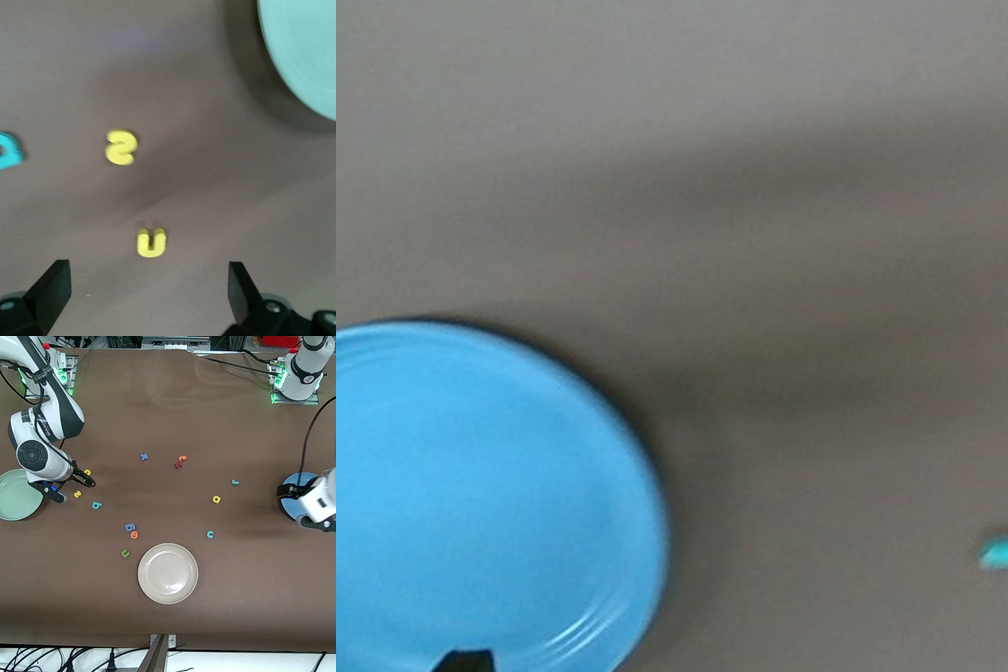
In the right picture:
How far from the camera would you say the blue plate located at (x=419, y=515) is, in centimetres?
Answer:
about 42.4 centimetres
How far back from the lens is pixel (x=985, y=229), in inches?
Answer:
about 14.6 inches
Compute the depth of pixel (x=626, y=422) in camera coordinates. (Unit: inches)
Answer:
about 16.1 inches
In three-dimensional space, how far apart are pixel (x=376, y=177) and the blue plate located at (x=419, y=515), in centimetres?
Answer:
about 14.8 centimetres
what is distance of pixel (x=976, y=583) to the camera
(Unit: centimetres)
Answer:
about 42.6 centimetres
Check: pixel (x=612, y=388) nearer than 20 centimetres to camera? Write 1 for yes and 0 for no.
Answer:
0
